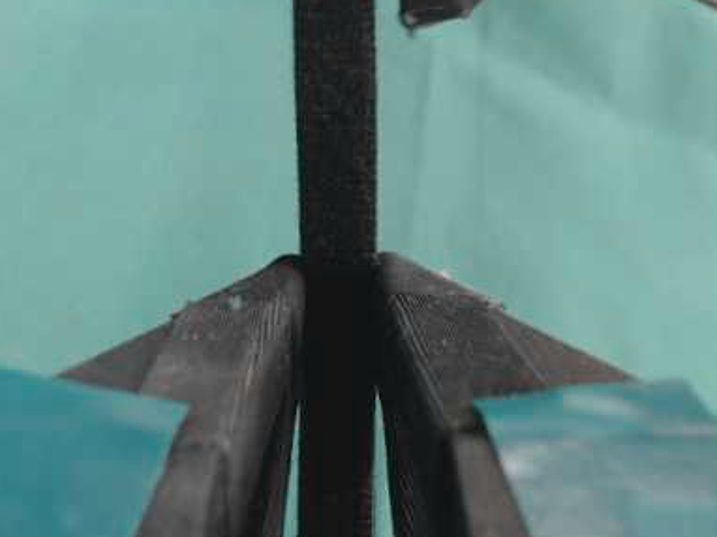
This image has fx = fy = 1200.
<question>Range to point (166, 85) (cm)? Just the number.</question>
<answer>45.9</answer>
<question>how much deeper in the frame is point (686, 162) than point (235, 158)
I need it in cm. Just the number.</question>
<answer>11.6</answer>
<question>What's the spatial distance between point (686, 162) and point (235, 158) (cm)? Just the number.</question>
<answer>23.2</answer>
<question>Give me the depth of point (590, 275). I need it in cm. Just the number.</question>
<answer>49.4</answer>
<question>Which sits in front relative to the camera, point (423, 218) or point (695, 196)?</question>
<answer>point (423, 218)</answer>
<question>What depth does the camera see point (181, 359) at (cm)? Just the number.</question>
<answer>11.0</answer>
